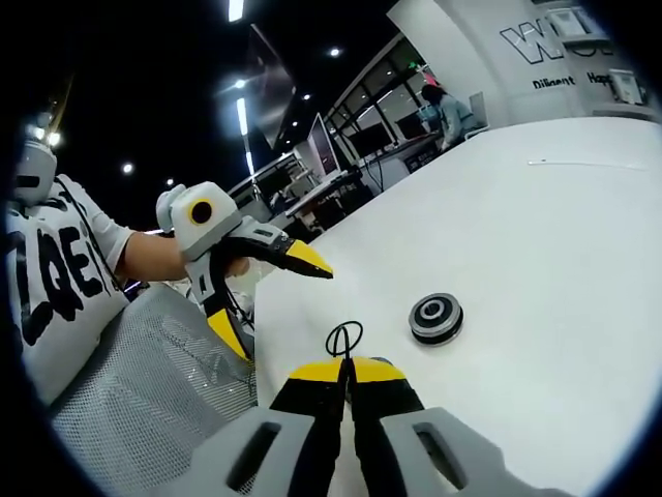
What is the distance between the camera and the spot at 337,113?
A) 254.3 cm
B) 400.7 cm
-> B)
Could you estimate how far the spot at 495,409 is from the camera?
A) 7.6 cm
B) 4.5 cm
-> A)
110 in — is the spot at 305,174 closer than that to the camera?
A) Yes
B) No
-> B)
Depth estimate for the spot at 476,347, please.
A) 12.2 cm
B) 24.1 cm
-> A)
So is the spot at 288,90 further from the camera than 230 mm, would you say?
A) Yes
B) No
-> A)
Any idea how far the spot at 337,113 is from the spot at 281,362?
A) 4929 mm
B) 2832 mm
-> A)
